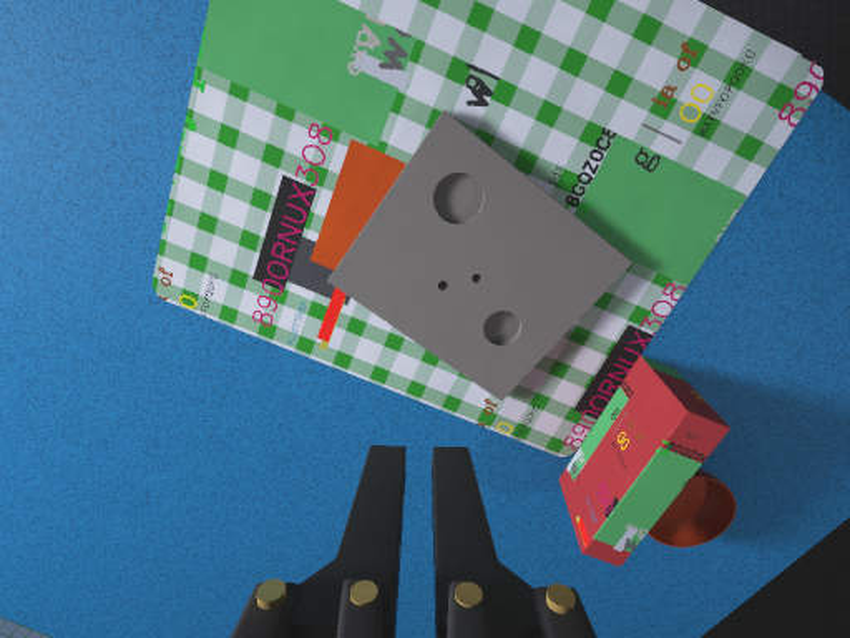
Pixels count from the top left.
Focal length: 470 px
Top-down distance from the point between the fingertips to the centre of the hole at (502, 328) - 3.4 inches
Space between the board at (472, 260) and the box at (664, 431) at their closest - 2.8 inches
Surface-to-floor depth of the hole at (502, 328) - 0.3 inches
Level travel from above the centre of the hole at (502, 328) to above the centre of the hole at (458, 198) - 4.4 inches
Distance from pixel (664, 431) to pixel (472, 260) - 7.5 inches
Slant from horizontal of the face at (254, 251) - 0 deg
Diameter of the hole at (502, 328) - 1.2 inches
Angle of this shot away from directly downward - 22 deg
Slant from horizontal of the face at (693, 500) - 1 deg
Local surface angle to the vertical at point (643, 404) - 0 deg
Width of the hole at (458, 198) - 1.5 inches
